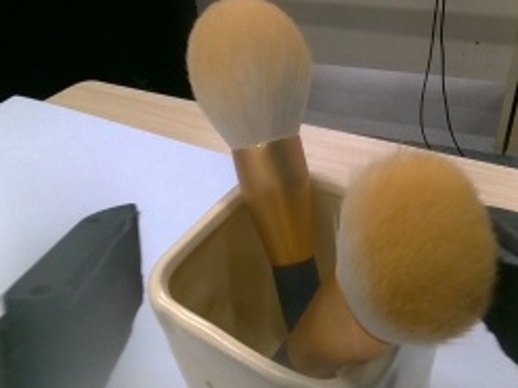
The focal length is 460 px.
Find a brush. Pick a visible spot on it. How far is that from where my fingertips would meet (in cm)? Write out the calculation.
Where the fingertips would meet: at (299, 229), depth ≈ 11.2 cm
Brush: at (403, 292), depth ≈ 7.7 cm
Forward = object depth - fingertip depth = 7.7 - 11.2 = -3.5 cm
Right of the fingertips ≈ 1.5 cm
Down from the fingertips ≈ 0.9 cm
Total distance = √(forward² + right² + down²) = √((-3.5)² + 1.5² + 0.9²) = 3.9 cm
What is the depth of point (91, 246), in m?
0.079
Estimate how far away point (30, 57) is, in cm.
121.1
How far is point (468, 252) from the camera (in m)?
0.078
